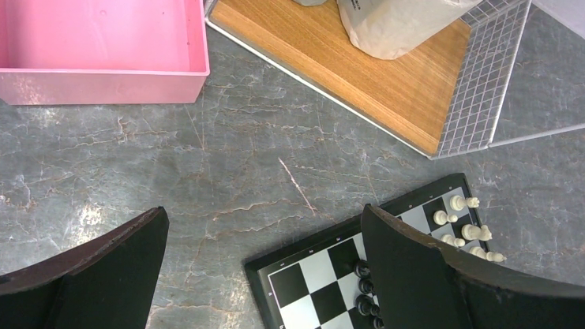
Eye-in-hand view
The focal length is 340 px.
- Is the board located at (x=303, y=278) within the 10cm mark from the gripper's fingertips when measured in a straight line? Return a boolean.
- false
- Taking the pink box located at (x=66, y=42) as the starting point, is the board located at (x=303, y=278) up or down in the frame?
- down
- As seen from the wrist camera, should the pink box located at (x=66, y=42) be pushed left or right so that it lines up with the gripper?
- right
